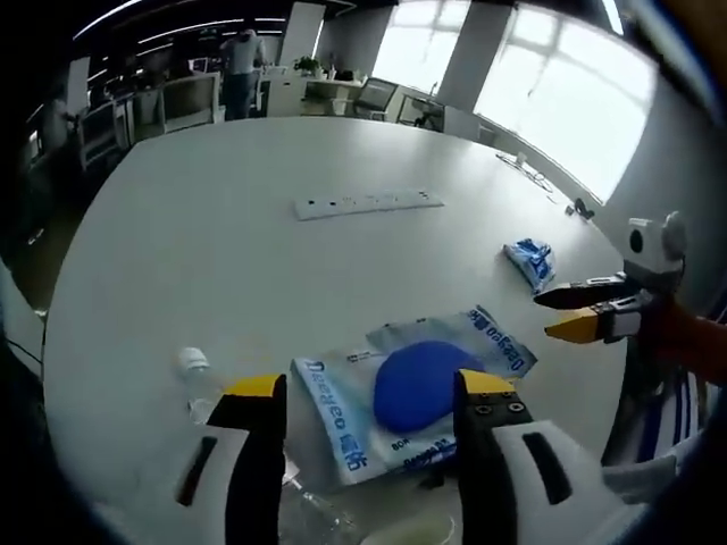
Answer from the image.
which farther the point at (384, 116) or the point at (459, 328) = point at (384, 116)
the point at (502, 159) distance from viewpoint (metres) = 1.1
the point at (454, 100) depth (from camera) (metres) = 2.2
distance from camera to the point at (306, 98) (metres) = 4.2
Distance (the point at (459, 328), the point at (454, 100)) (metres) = 3.0
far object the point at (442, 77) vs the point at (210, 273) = point at (442, 77)
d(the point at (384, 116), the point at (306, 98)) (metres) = 3.6
